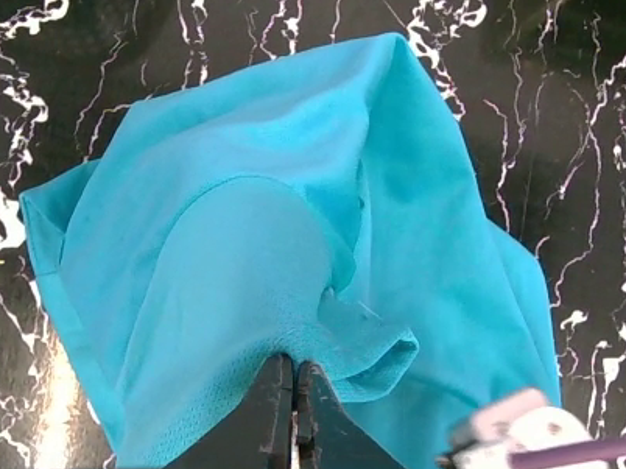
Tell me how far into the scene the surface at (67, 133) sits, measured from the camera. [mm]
400 millimetres.
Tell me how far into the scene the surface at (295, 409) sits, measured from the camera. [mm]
110 millimetres.
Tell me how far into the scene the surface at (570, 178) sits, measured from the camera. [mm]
460 millimetres.
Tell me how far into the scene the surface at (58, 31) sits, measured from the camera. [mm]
406 millimetres.
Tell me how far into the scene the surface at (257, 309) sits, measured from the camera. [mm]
169 millimetres.
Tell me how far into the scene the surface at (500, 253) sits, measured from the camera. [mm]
425 millimetres.
